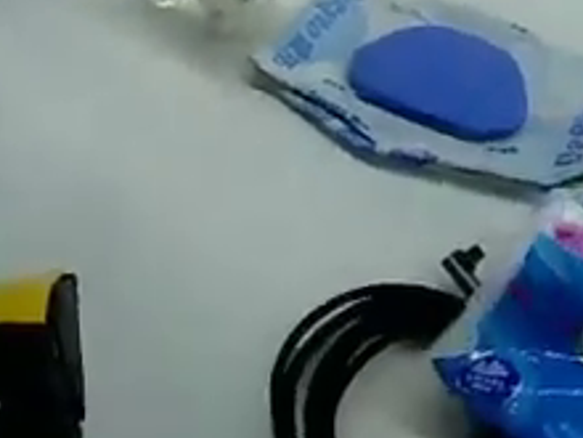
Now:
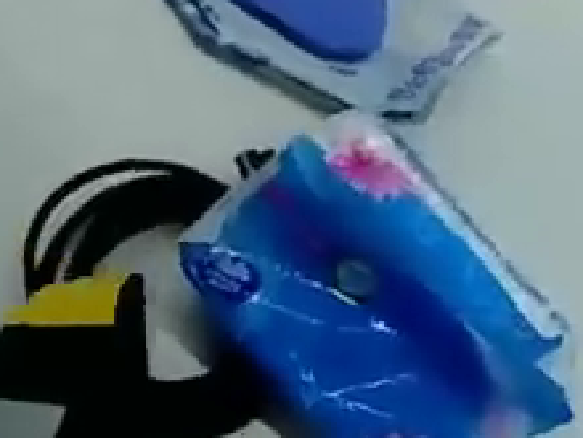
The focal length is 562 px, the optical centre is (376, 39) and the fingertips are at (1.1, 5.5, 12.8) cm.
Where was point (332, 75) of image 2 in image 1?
[494, 156]
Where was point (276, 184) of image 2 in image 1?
[521, 283]
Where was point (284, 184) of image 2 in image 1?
[530, 281]
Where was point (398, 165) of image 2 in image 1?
out of view
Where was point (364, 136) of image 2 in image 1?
[562, 212]
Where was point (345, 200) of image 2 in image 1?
out of view
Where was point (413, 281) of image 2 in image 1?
out of view
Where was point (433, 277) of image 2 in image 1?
out of view
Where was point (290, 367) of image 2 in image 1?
out of view
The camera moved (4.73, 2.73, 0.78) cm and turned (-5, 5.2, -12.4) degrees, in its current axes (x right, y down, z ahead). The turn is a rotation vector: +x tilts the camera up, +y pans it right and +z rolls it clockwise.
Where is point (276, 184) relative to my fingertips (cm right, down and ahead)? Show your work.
Match in image 1: (521, 283)
Lens distortion: too large to triangulate
Estimated depth ≈ 17.4 cm
Right of the camera ≈ -3.2 cm
Down from the camera ≈ 4.6 cm
From the fingertips = (right, down, depth) − fingertips = (-3.2, 4.6, 17.4) − (1.1, 5.5, 12.8) = (-4.3, -0.9, 4.6) cm
Is that point where the fingertips would close? no
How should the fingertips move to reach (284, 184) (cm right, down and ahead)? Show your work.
Match in image 1: (530, 281)
Lens distortion: too large to triangulate
Estimated depth ≈ 17.3 cm
Right of the camera ≈ -2.9 cm
Down from the camera ≈ 4.6 cm
From the fingertips = (right, down, depth) − fingertips = (-2.9, 4.6, 17.3) − (1.1, 5.5, 12.8) = (-4.0, -0.9, 4.5) cm
Is that point where the fingertips would close? no
